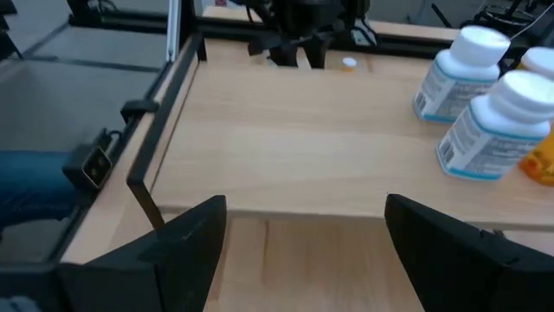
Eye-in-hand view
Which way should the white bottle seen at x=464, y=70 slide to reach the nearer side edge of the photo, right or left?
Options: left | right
right

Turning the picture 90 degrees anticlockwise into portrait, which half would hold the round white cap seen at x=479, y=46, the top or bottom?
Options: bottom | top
top

